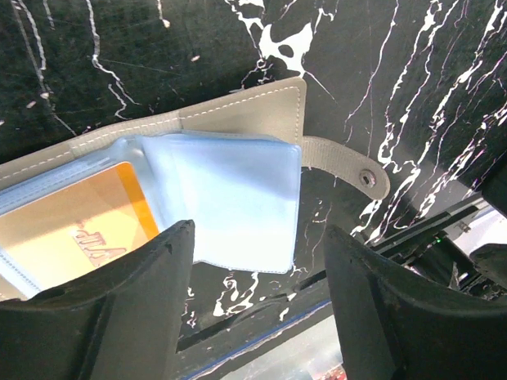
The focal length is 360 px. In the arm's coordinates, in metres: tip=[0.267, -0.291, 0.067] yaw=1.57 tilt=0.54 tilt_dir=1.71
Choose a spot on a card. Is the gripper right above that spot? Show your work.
Card: pixel (87, 224)
Going straight down, the gripper lands at: (236, 201)
Error right in the picture ≈ -0.061 m
Error up in the picture ≈ 0.003 m
Picture right, in the arm's axes = (cos(yaw), sin(yaw)) = (cos(1.57), sin(1.57)) = (0.001, 1.000)
Picture up, in the arm's axes = (-sin(yaw), cos(yaw)) = (-1.000, 0.001)
Move = error right × picture right + error up × picture up = -0.061 × (0.001, 1.000) + 0.003 × (-1.000, 0.001) = (-0.003, -0.061) m
New position = tip + move = (0.267, -0.291) + (-0.003, -0.061) = (0.264, -0.352) m
Length of the move = √((-0.003)² + (-0.061)²) = 0.061 m
Lined up (within 0.02 m)? 0.061 ≥ 0.02, so no
